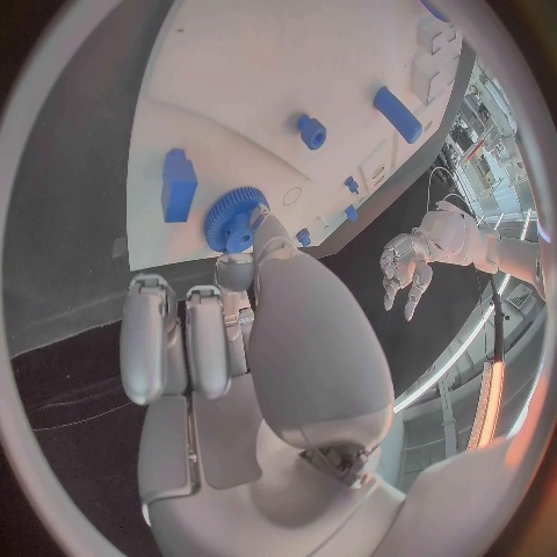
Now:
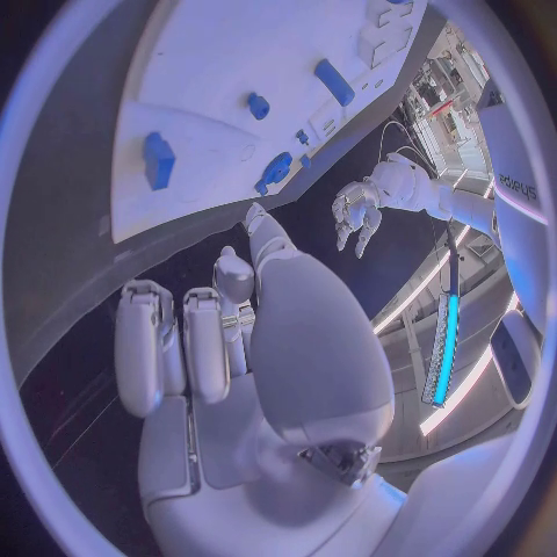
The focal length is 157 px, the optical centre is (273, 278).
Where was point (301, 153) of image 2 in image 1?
[347, 203]
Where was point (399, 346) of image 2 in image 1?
[433, 417]
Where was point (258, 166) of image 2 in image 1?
[302, 213]
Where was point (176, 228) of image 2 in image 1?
[208, 266]
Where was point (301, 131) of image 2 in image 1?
[350, 178]
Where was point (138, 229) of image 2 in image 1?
[162, 258]
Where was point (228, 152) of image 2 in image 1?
[270, 191]
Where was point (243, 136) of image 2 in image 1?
[288, 174]
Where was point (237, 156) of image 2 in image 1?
[280, 197]
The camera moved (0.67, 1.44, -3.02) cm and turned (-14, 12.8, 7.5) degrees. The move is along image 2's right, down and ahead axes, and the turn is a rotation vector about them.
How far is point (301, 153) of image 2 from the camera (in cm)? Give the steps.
Match in image 1: (347, 203)
Lens distortion: too large to triangulate
Estimated depth ≈ 28.5 cm
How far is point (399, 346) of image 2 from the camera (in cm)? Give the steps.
Match in image 1: (433, 417)
Lens distortion: too large to triangulate
Estimated depth ≈ 234.6 cm
